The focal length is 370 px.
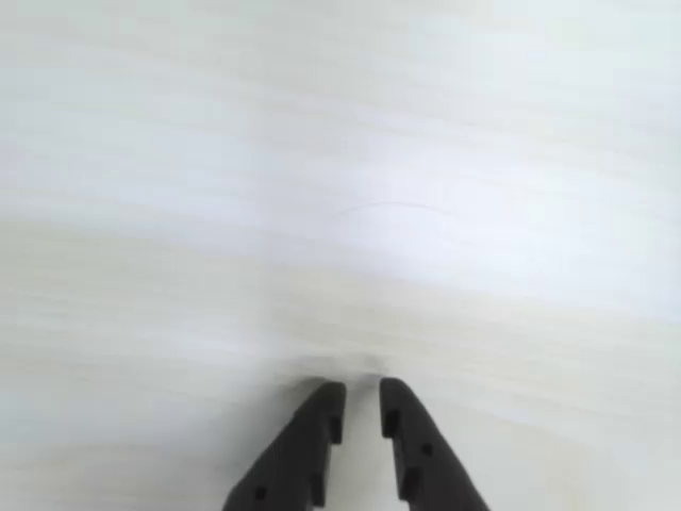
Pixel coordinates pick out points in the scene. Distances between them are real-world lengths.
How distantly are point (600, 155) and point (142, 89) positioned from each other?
0.493 feet

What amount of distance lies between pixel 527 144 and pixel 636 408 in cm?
9.6

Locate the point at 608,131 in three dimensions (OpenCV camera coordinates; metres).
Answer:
(0.099, -0.049, 0.122)

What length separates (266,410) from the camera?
0.120 metres

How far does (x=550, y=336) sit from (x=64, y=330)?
0.157 meters

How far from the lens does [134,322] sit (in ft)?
0.384

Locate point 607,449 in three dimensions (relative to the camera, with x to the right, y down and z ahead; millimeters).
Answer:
(100, 58, 124)

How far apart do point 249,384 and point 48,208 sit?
0.275ft

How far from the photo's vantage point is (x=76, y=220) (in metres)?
0.116

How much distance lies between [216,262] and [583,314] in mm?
122

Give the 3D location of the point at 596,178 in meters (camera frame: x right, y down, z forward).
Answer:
(0.095, -0.034, 0.122)

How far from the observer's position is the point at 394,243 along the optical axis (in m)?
0.121

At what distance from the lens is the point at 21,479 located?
117 millimetres

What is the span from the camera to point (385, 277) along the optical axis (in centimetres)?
12.1

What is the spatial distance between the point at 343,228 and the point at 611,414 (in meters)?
0.110

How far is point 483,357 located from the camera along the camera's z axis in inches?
4.81

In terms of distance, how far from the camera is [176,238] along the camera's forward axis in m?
0.117

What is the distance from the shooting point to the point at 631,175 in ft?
0.402
